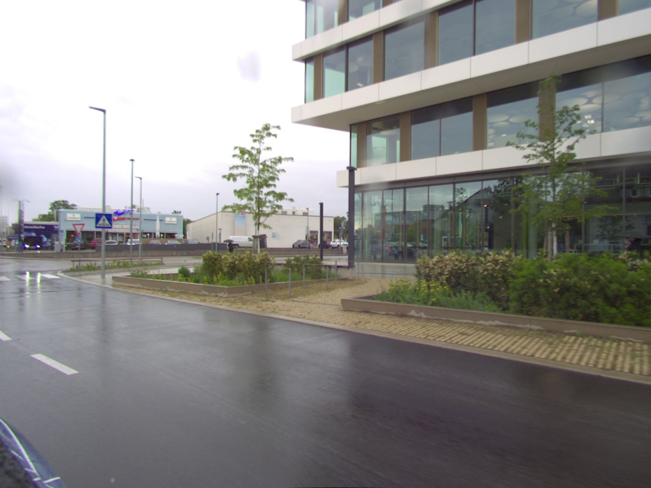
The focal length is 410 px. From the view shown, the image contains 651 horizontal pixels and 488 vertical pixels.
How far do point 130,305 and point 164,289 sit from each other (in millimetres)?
2488

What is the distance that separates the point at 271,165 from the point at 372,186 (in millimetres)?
11489

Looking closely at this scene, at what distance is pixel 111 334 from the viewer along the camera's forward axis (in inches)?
807

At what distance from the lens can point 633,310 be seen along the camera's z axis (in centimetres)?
602

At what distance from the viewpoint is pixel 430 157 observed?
23.6 m

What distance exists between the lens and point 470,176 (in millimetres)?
22495

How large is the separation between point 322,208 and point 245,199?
634 inches

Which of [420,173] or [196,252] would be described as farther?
[196,252]

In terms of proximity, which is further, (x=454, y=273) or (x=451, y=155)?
(x=451, y=155)

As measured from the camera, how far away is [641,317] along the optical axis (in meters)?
5.97

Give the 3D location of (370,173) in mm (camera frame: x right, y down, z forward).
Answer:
(2943, -4448, 26317)

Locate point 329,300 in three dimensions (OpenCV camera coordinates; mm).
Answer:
(115, 1462, 10755)

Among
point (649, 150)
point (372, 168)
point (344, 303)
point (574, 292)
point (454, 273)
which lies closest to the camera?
point (574, 292)

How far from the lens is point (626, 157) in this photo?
17944 mm

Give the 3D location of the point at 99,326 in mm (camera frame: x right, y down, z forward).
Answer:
(-11063, 3907, 20296)

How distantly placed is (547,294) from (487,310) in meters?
1.13

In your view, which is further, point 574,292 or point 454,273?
point 454,273

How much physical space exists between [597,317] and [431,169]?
17.9 meters

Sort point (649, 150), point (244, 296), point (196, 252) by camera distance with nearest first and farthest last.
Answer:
point (244, 296) → point (649, 150) → point (196, 252)

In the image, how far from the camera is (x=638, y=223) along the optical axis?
58.1ft

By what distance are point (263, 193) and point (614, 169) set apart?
1594 cm

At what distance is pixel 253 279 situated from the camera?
43.6ft

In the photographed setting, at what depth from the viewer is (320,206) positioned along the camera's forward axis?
32176mm
